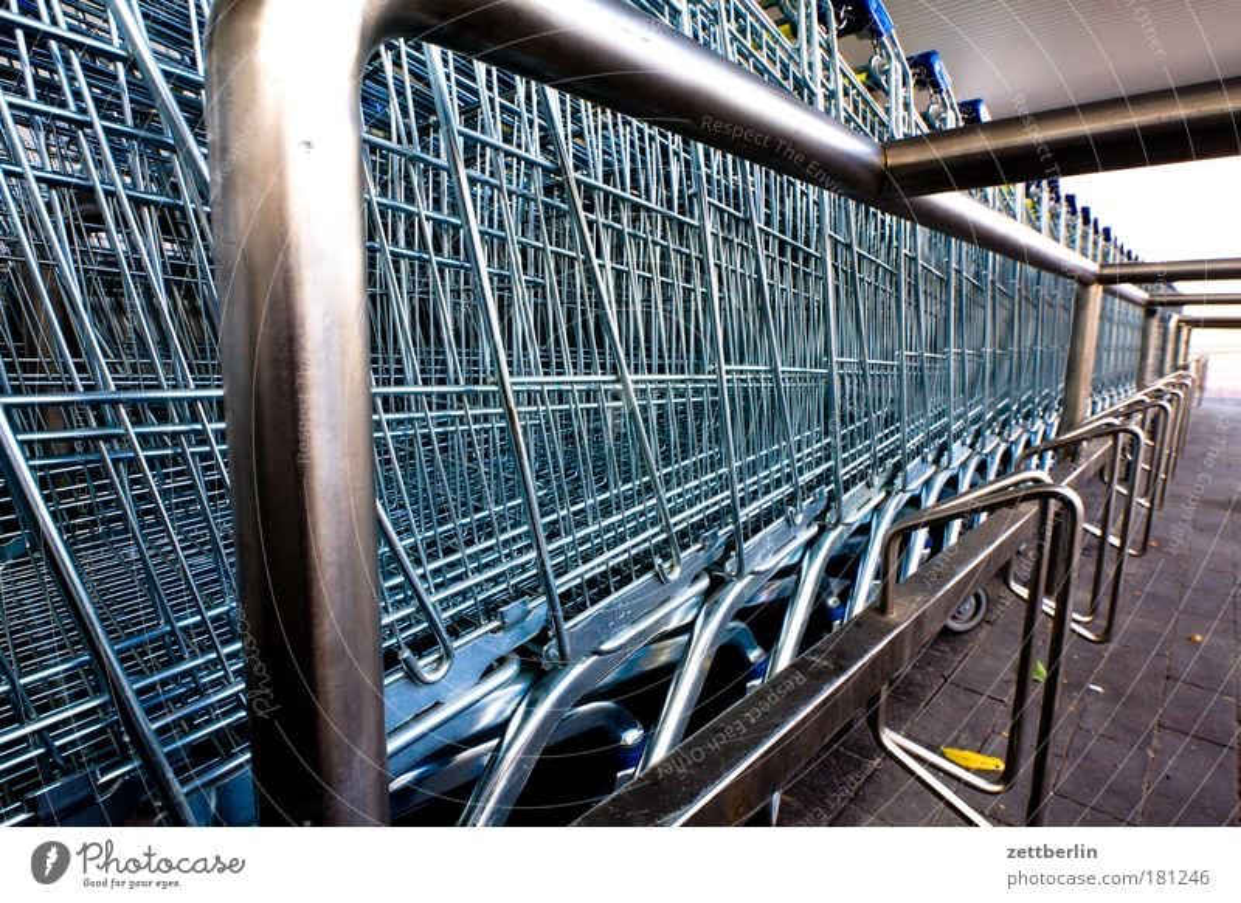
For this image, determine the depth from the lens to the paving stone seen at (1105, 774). ~147 centimetres
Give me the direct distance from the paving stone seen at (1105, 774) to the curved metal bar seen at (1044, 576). ~61 centimetres
